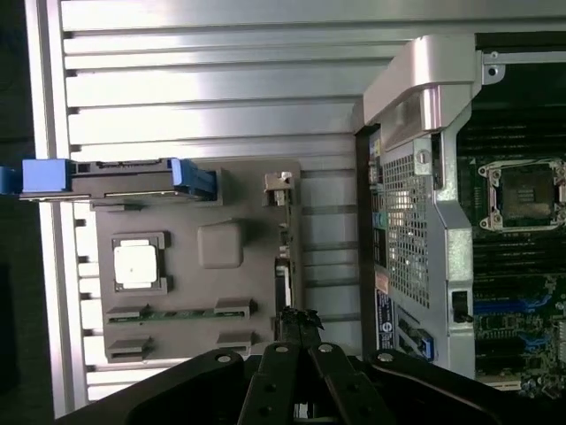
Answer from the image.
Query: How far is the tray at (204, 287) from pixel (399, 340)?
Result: 211 millimeters
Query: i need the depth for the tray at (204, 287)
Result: 374 millimeters
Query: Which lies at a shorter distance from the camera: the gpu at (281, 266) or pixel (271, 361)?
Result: pixel (271, 361)
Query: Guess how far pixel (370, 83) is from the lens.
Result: 377 millimeters
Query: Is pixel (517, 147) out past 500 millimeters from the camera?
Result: no
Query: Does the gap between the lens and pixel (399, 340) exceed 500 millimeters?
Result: no
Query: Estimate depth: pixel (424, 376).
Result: 93 millimeters
